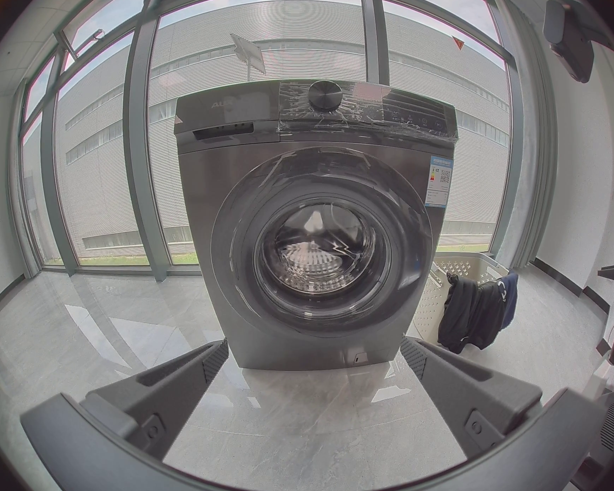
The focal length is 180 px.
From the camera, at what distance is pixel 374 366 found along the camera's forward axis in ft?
1.949

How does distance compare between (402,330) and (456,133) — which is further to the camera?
(402,330)

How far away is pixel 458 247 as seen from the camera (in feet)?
4.413

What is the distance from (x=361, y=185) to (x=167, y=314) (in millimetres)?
1124

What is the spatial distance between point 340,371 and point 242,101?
828mm

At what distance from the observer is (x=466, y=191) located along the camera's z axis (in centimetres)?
115.0

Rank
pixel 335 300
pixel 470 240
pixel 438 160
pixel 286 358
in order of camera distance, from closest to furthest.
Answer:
1. pixel 438 160
2. pixel 335 300
3. pixel 286 358
4. pixel 470 240

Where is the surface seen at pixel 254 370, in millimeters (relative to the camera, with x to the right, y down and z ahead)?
(-201, 468, 594)

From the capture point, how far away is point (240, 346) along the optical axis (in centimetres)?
52.4

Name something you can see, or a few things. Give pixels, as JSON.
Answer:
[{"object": "washing machine", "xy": [317, 225]}]

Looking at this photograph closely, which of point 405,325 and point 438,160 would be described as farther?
point 405,325

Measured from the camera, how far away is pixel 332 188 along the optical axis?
0.341 m

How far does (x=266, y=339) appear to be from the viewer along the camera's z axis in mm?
507

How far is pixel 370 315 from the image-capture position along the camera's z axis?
476 millimetres

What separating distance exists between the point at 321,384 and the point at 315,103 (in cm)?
78.3

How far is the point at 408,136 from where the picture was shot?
0.293 m

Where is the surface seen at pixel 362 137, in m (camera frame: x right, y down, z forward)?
(0.099, -0.197, 0.299)

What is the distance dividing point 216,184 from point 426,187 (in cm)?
43.1
